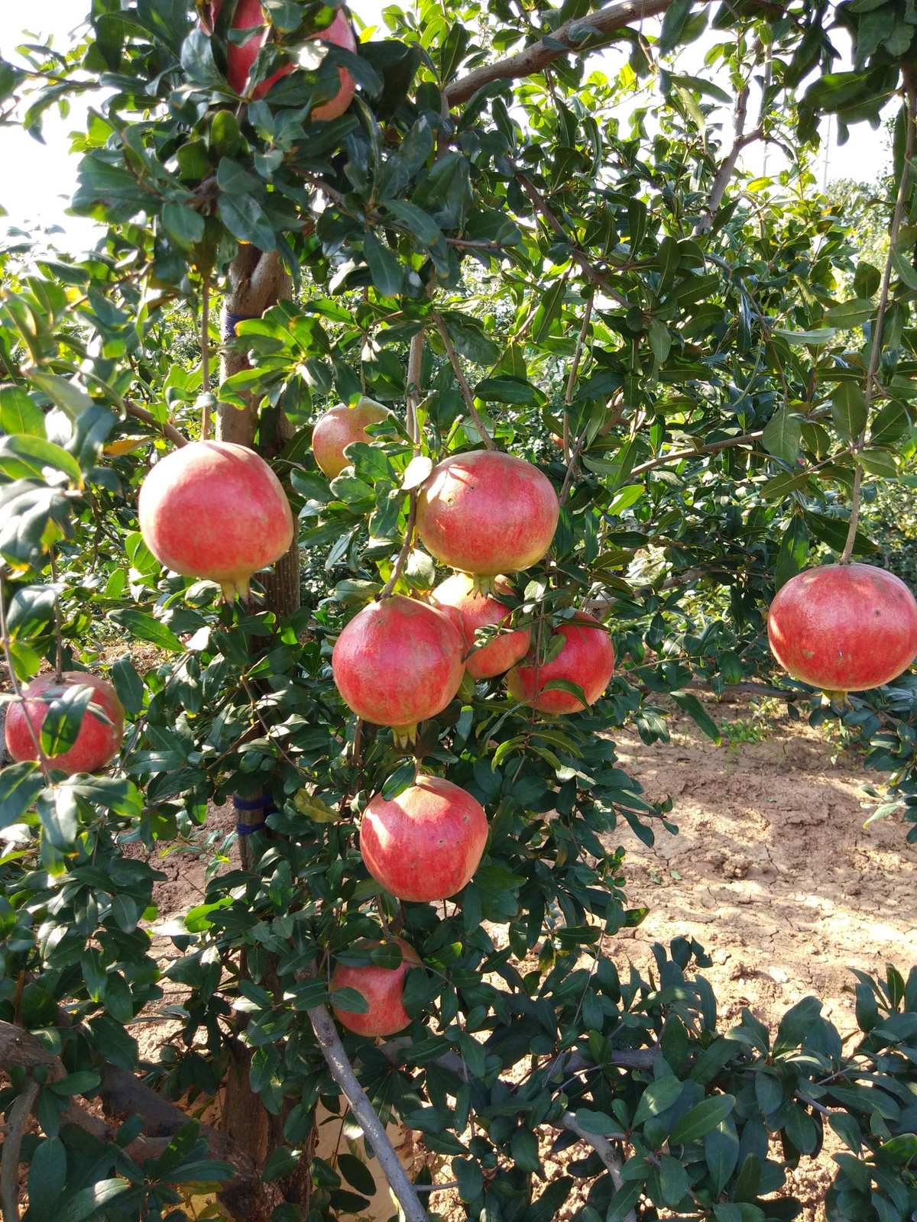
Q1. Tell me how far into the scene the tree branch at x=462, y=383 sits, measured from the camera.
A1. approximately 68.3 centimetres

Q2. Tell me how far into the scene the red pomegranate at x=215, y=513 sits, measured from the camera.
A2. approximately 65.8 centimetres

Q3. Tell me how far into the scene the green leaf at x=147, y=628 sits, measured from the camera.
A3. approximately 78.9 centimetres

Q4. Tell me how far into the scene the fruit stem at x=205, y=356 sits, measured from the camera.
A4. approximately 63.6 centimetres

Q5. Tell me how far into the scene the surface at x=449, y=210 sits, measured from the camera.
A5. approximately 66.4 centimetres

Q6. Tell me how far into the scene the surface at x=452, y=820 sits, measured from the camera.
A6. approximately 77.3 centimetres

